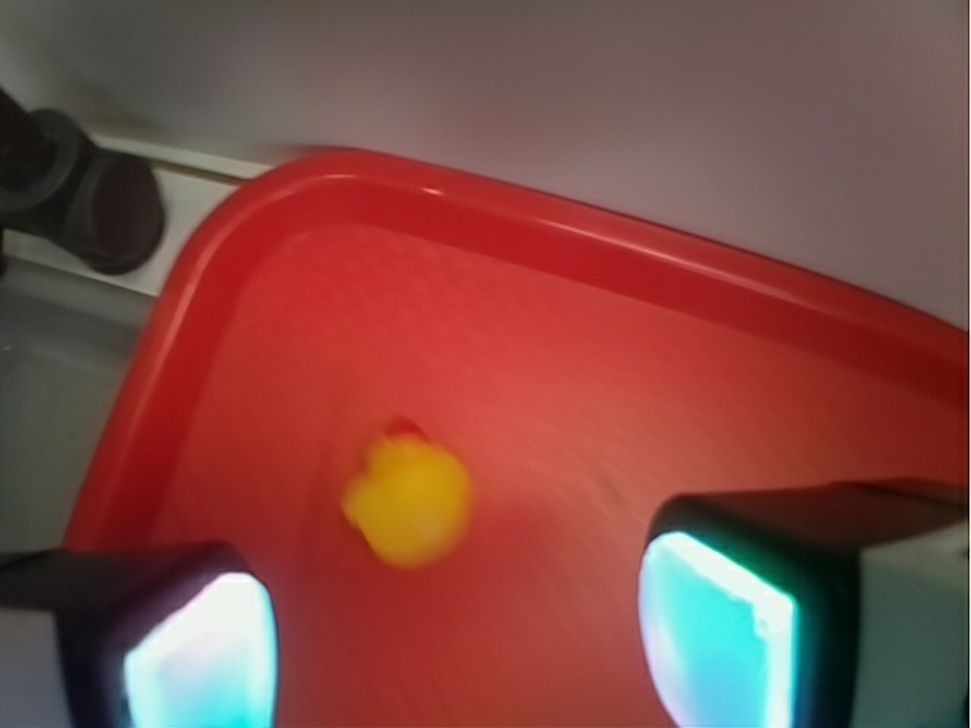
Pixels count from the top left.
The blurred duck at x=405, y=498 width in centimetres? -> It measures about 3.3 centimetres.
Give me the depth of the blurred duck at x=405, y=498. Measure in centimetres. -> About 12.9 centimetres from the camera.
